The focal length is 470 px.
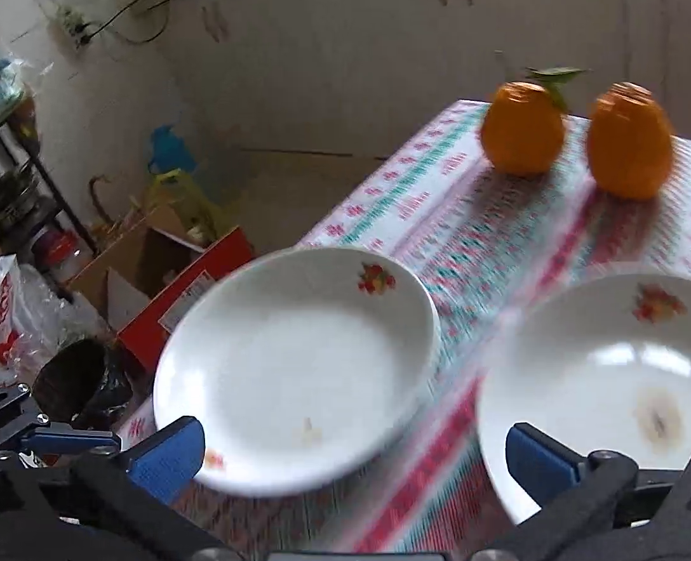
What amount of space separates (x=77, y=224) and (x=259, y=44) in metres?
0.775

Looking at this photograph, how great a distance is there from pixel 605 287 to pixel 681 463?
0.111m

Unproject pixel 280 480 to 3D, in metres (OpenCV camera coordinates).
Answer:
(-0.032, 0.096, 0.212)

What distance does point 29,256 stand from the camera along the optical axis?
1312 millimetres

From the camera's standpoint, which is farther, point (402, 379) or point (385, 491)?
point (402, 379)

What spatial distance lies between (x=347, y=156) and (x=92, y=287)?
34.53 inches

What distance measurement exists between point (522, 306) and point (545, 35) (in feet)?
2.740

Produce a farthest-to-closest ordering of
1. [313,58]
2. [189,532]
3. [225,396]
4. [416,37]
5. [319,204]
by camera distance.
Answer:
[319,204], [313,58], [416,37], [225,396], [189,532]

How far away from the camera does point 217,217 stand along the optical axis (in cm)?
129.0

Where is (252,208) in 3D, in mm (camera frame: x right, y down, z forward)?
(-329, -257, 1644)

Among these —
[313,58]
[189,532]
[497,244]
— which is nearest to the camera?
[189,532]

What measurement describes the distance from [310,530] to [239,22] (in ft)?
4.804

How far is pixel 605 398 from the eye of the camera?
226 millimetres

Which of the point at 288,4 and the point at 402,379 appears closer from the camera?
the point at 402,379

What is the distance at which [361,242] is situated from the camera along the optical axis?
37.8 centimetres

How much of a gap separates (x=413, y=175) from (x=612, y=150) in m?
0.182

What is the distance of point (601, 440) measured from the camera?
20.9 centimetres

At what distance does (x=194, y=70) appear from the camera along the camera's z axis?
1.578m

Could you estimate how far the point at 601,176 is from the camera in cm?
32.6

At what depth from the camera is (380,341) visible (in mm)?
299

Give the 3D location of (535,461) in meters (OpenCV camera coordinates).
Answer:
(0.048, 0.045, 0.106)

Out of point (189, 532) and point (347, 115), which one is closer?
point (189, 532)

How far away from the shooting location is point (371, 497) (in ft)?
0.742
